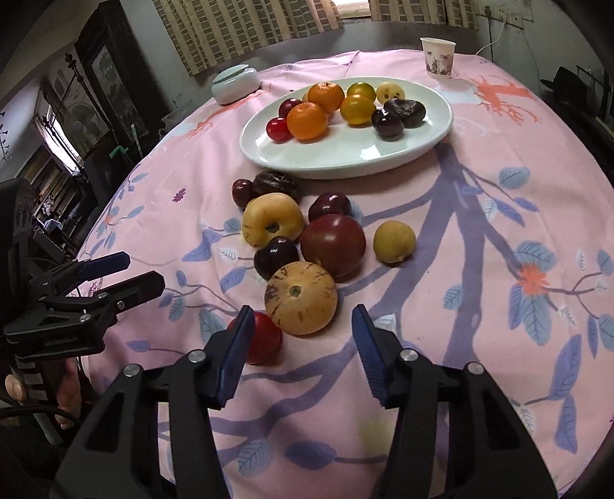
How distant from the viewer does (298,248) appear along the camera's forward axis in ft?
0.582

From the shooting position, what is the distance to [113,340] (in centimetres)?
16.6

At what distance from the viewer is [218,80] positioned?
471 millimetres

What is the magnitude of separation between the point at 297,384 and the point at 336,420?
32mm

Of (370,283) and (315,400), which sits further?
(370,283)

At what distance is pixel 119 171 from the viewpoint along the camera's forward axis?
1.442 metres

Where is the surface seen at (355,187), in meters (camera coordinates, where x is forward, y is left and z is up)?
(0.201, -0.045, 0.056)

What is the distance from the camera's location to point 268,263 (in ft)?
0.508

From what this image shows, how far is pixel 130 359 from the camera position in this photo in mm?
148

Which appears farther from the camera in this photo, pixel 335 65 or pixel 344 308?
pixel 335 65

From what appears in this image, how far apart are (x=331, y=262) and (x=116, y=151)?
6.637 feet

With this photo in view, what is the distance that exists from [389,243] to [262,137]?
0.752 feet

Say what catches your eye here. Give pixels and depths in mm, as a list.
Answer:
- speckled tan melon (301, 298): 121 mm
- red tomato (261, 342): 125 mm
- white plate (330, 154): 232 mm

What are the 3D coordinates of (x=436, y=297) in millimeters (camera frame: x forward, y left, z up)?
(128, -82, -29)

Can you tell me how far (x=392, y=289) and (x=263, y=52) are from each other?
137.4 centimetres

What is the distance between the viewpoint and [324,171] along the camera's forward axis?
178 mm

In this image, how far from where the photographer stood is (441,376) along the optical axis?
0.199 ft

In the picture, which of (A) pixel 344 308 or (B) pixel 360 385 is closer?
(B) pixel 360 385
